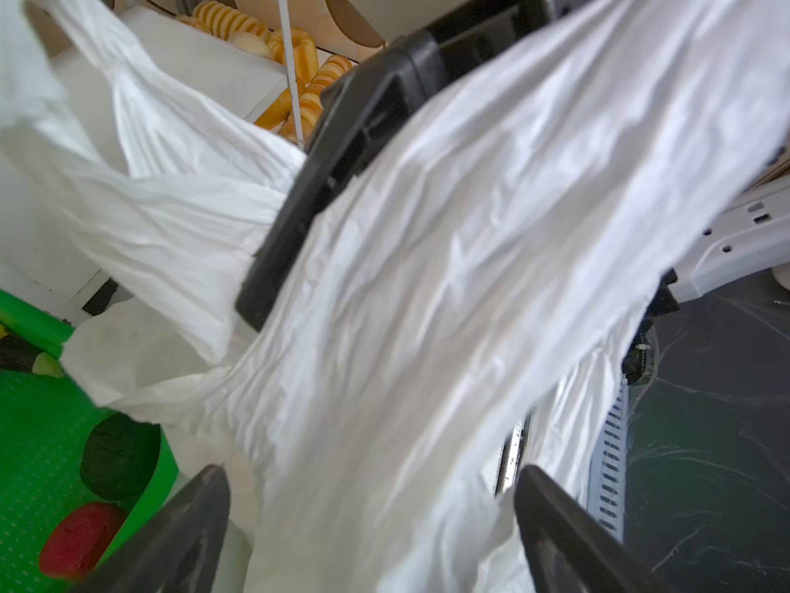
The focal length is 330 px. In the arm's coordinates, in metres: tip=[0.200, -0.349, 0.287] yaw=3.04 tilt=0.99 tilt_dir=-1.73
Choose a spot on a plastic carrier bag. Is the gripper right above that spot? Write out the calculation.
Plastic carrier bag: at (626, 163)
Where the gripper would land: (348, 496)
Error right in the picture ≈ 0.034 m
Error up in the picture ≈ 0.040 m
Picture right, in the arm's axes = (cos(yaw), sin(yaw)) = (cos(3.04), sin(3.04)) = (-0.995, 0.101)
Picture up, in the arm's axes = (-sin(yaw), cos(yaw)) = (-0.101, -0.995)
Move = error right * picture right + error up * picture up = 0.034 * (-0.995, 0.101) + 0.040 * (-0.101, -0.995) = (-0.038, -0.036) m
New position = tip + move = (0.200, -0.349) + (-0.038, -0.036) = (0.162, -0.385) m
Distance to move = sqrt((-0.038)^2 + (-0.036)^2) = 0.052 m
Lined up (within 0.02 m)? 0.052 >= 0.02, so no
